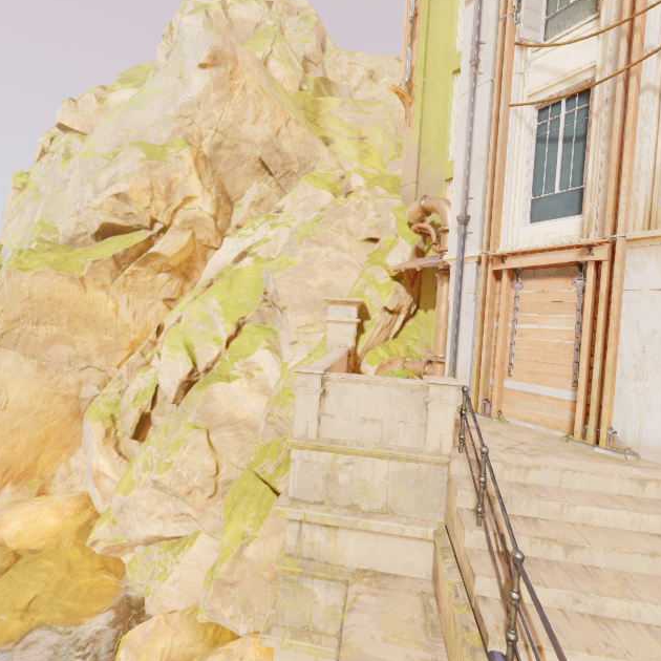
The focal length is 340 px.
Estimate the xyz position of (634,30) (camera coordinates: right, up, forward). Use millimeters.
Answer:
(5012, 4941, 5508)

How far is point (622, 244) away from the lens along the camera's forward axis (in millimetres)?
5585

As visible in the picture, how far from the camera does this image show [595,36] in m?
6.28

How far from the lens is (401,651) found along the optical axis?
3984 millimetres

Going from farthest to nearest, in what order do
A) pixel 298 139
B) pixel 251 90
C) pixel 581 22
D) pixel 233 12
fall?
1. pixel 233 12
2. pixel 298 139
3. pixel 251 90
4. pixel 581 22

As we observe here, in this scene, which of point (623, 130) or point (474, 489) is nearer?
point (474, 489)

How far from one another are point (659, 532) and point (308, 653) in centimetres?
507

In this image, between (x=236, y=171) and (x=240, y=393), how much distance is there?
11026 mm

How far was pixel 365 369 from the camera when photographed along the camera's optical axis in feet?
37.0

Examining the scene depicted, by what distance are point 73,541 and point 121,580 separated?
2.56m

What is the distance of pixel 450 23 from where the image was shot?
40.1 ft

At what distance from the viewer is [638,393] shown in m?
5.57

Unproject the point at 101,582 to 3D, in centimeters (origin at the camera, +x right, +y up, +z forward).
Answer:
(-883, -972, 1299)

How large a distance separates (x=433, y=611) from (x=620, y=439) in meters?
4.21

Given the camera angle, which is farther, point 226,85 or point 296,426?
point 226,85

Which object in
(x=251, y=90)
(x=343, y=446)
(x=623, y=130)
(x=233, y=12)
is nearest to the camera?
(x=343, y=446)

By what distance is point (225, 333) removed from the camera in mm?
13072

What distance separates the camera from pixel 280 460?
11347 millimetres

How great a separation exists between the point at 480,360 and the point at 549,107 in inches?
221

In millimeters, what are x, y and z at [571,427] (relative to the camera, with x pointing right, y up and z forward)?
(4508, -1818, 6296)

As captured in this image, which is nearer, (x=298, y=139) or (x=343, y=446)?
(x=343, y=446)

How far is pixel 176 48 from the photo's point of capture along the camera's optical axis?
16214 mm

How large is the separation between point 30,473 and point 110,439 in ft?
14.7
